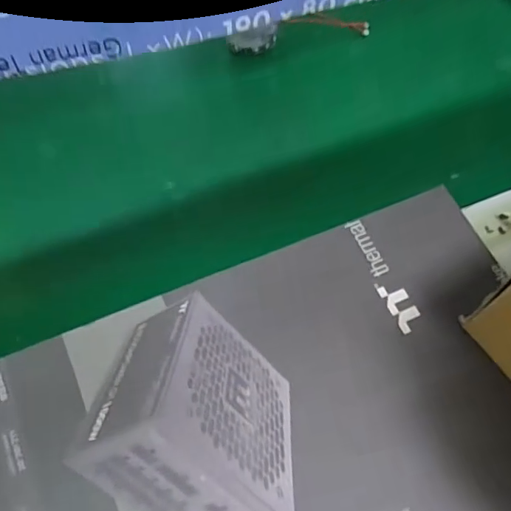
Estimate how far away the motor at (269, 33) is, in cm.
46.4
